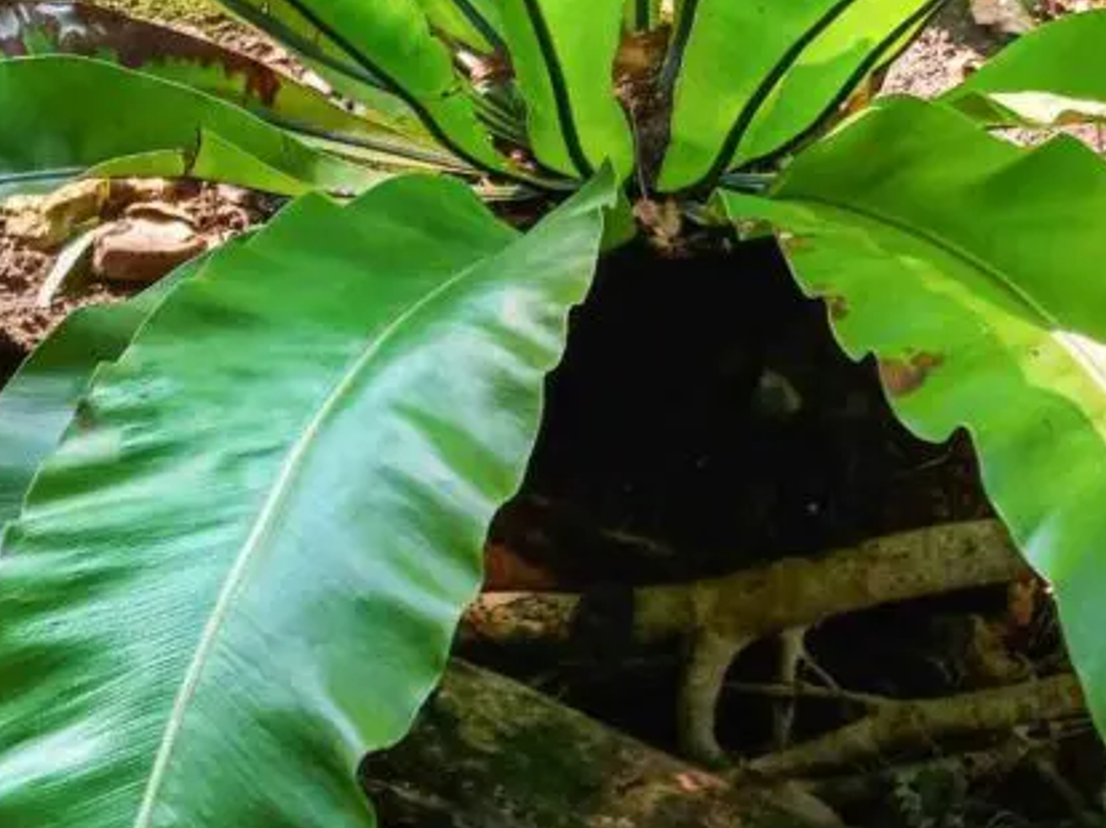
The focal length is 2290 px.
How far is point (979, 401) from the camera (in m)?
0.86
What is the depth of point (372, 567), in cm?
77.4
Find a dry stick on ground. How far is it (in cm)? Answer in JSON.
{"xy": [754, 607], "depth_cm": 112.0}
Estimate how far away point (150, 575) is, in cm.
77.4
